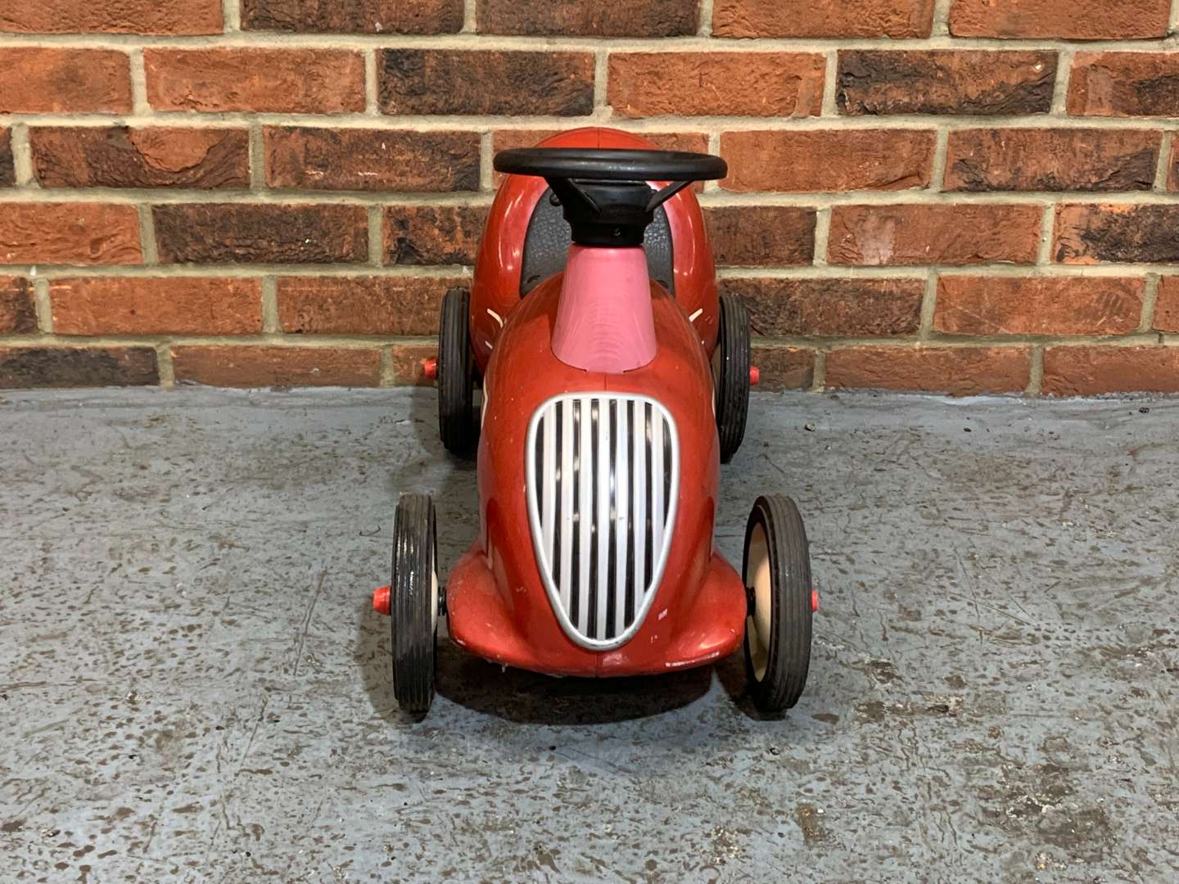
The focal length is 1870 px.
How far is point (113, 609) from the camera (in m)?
1.59
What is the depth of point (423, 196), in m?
2.03
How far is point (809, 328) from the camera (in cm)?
211.2
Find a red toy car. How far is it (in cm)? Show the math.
Location: (600, 439)
Opposite edges: (586, 128), (605, 675)
Apparent size = √((605 − 586)² + (675 − 128)²) = 547 px
Physical size ≈ 42.0 cm
Distance from the camera = focal length × physical size ÷ apparent size = 1870 × 42.0 ÷ 547 = 143.6 cm
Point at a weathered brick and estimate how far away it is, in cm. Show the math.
Location: (945, 80)
Opposite edges: (838, 83), (1055, 78)
Apparent size = √((1055 − 838)² + (83 − 78)²) = 217 px
Physical size ≈ 23.2 cm
Distance from the camera = focal length × physical size ÷ apparent size = 1870 × 23.2 ÷ 217 = 199.9 cm
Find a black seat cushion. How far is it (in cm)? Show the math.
Location: (560, 240)
Opposite edges: (524, 243), (671, 250)
Apparent size = √((671 − 524)² + (250 − 243)²) = 147 px
Physical size ≈ 14.1 cm
Distance from the camera = focal length × physical size ÷ apparent size = 1870 × 14.1 ÷ 147 = 179.4 cm
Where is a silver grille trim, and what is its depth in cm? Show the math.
Location: (603, 508)
Opposite edges: (600, 650), (603, 393)
Apparent size = √((603 − 600)² + (650 − 393)²) = 257 px
Physical size ≈ 19.2 cm
Distance from the camera = focal length × physical size ÷ apparent size = 1870 × 19.2 ÷ 257 = 139.7 cm
